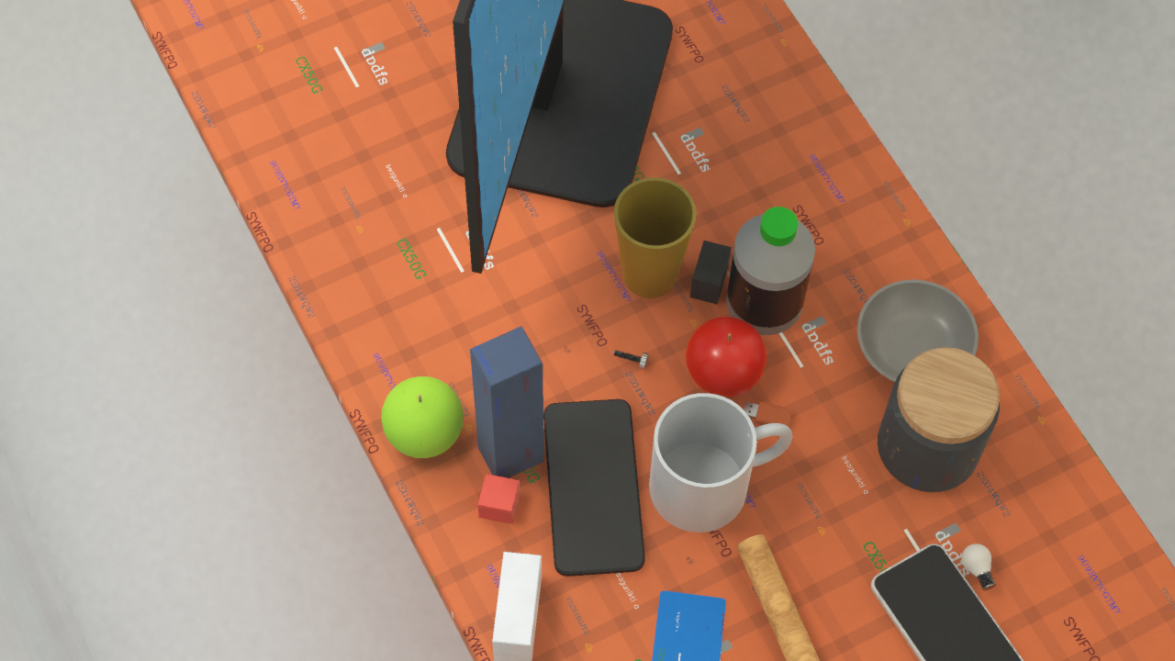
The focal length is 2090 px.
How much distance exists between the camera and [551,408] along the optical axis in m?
1.768

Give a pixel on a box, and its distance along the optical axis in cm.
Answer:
(509,403), 161.9 cm

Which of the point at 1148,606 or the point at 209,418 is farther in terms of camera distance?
the point at 209,418

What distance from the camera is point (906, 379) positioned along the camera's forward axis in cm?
167.0

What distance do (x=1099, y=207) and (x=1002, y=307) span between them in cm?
19.3

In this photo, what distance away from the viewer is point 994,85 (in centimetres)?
267.6

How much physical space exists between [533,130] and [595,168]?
0.068 metres

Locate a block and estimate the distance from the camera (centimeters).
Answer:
[710,272], 179.9 centimeters

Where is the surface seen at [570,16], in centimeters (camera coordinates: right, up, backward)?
(-1.6, 29.2, -194.8)

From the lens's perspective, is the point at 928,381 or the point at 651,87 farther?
the point at 651,87

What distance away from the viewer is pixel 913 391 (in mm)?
1666

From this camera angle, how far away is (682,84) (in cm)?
192.7

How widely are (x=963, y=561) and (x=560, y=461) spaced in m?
0.340

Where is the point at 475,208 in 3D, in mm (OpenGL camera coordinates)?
(-85, 91, -1574)

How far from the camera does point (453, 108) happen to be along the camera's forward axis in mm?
1912

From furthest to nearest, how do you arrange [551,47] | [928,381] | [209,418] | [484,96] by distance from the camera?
[209,418]
[551,47]
[928,381]
[484,96]

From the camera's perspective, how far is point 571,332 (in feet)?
5.937

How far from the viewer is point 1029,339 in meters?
2.513

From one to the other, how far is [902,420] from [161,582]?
1.026 meters
